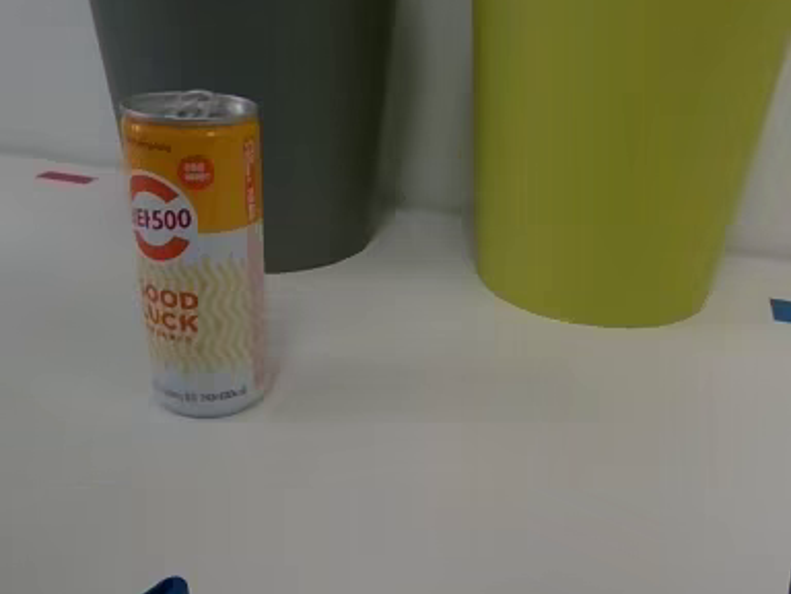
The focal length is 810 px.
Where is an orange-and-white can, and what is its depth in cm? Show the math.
Position in the image: (194, 252)
Opposite edges: (187, 90), (206, 418)
Size in the image = √((206 − 187)² + (418 − 90)²) = 329 px
True size ≈ 14.1 cm
Distance = focal length × true size ÷ size in the image = 810 × 14.1 ÷ 329 = 34.7 cm
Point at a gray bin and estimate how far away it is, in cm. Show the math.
Position in the image: (229, 44)
Opposite edges: (100, 48), (387, 80)
Size in the image = √((387 − 100)² + (80 − 48)²) = 289 px
True size ≈ 16.9 cm
Distance = focal length × true size ÷ size in the image = 810 × 16.9 ÷ 289 = 47.4 cm
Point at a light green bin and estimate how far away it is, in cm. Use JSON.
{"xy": [631, 95], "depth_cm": 41.7}
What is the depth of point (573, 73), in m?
0.42
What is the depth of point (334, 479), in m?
0.34
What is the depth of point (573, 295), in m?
0.48
